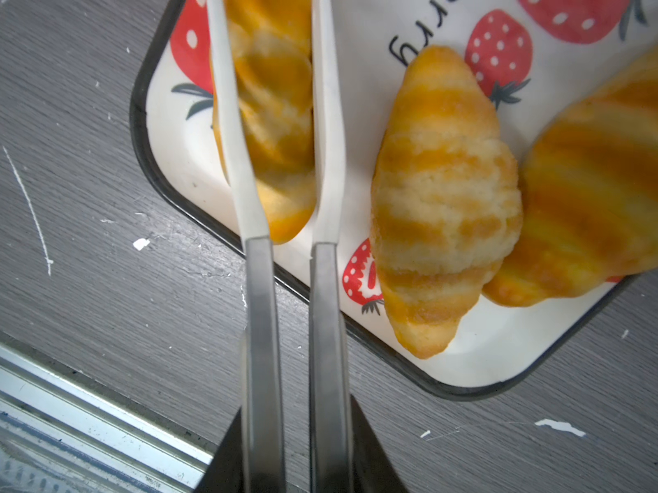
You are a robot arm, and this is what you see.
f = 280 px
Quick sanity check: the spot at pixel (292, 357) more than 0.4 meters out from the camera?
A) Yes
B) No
B) No
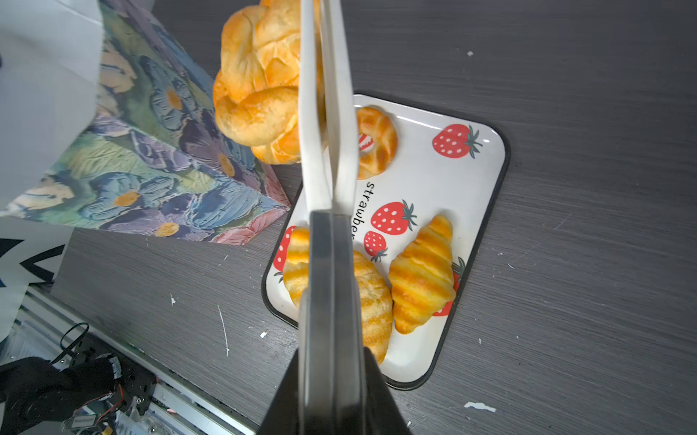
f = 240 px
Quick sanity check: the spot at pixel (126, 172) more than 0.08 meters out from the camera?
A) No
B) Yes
B) Yes
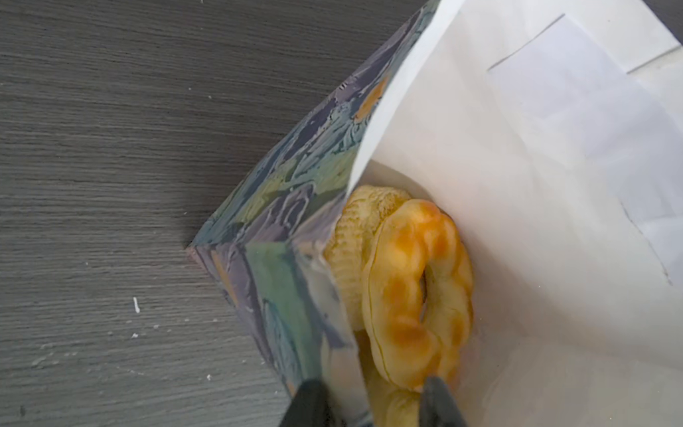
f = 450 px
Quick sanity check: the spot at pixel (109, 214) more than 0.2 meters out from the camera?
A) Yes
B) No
A) Yes
